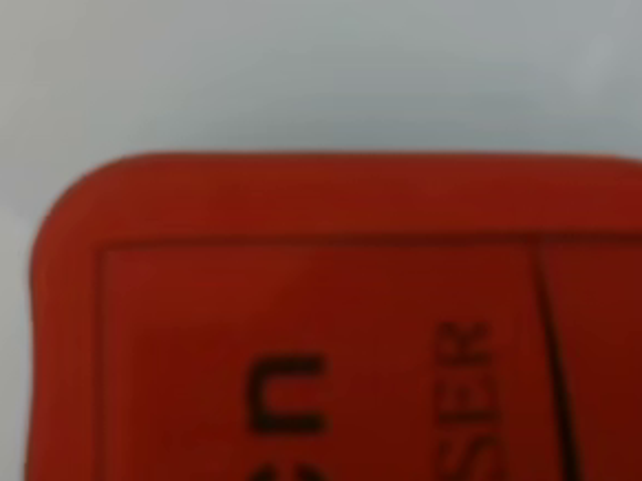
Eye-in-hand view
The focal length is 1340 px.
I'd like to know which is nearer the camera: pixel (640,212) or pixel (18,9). Pixel (640,212)
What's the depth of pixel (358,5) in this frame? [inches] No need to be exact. Approximately 6in
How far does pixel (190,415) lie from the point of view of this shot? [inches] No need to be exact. Approximately 4in
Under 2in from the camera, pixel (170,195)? No
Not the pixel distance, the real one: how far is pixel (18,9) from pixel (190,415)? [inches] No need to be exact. Approximately 2in
